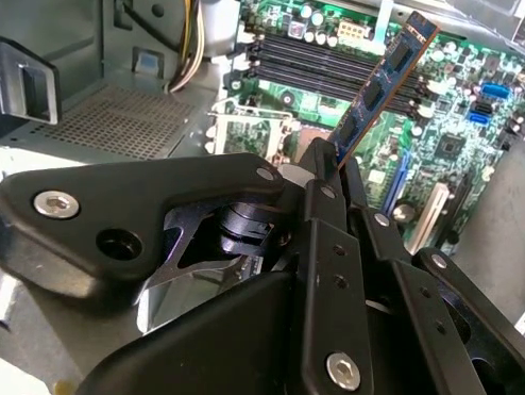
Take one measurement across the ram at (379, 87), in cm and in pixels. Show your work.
Real size ≈ 5.3 cm
Opposite edges: (337, 148), (427, 19)
Size in pixels = √((427 − 337)² + (148 − 19)²) = 157 px
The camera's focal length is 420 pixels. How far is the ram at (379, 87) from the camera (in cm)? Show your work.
Depth = focal length × real size ÷ size in pixels = 420 × 5.3 ÷ 157 = 14.2 cm
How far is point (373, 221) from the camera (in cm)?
12.0
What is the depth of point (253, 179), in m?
0.11
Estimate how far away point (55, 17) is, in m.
0.26
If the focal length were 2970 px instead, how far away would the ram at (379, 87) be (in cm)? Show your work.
Depth = focal length × real size ÷ size in pixels = 2970 × 5.3 ÷ 157 = 100.3 cm
